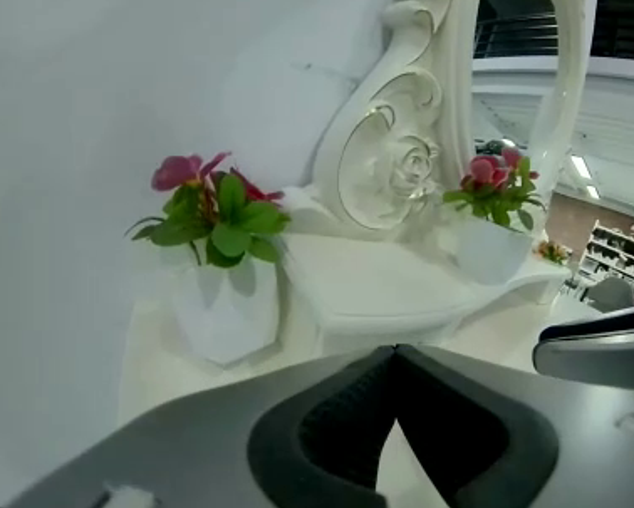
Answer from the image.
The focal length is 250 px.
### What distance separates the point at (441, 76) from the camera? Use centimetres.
20.8

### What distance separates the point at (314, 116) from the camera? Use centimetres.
22.7

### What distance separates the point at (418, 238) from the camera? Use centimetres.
31.7

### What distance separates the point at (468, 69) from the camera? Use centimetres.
20.4

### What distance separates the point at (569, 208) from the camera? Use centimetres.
355.4

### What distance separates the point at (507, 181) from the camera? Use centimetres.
20.4

